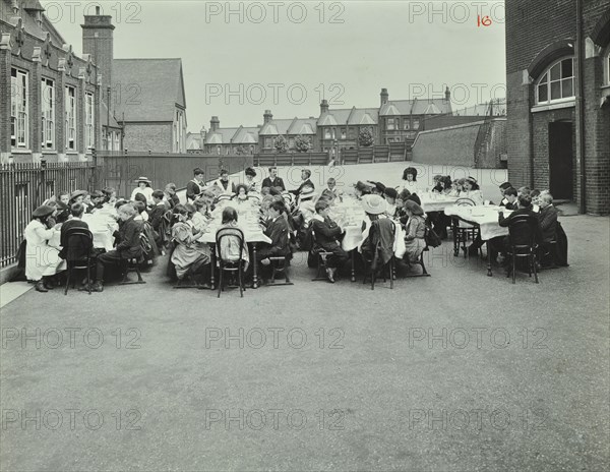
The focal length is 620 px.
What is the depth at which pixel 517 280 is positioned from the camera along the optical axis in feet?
34.2

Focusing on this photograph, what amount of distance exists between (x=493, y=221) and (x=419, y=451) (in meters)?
7.09

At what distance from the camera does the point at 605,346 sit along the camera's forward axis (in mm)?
6852

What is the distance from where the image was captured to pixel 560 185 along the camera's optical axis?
21312mm

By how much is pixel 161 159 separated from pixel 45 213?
62.0ft

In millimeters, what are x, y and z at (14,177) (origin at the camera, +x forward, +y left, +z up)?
(11195, 5275, 1062)

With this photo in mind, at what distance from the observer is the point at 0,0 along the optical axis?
24594 mm

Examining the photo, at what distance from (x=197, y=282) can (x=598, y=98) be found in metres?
13.5

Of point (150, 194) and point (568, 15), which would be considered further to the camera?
point (568, 15)

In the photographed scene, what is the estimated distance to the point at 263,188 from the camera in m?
15.1

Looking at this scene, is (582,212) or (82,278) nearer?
(82,278)

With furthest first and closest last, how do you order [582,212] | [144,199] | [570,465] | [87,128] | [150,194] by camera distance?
[87,128] > [582,212] > [150,194] > [144,199] > [570,465]

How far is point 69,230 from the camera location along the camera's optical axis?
948cm

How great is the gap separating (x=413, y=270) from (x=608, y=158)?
9769 mm

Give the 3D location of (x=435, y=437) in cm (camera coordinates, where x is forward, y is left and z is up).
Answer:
(477, -101, -156)

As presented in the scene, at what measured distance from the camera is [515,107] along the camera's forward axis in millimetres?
22078

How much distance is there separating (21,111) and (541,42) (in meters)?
19.5

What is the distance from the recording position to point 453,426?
4.95 meters

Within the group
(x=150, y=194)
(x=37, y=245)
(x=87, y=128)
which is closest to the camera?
(x=37, y=245)

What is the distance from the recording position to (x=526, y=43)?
21.2 metres

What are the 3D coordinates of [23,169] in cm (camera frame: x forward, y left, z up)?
(1170, 534, 127)

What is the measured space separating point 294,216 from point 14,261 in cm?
571

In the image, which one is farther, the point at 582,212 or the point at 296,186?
the point at 296,186
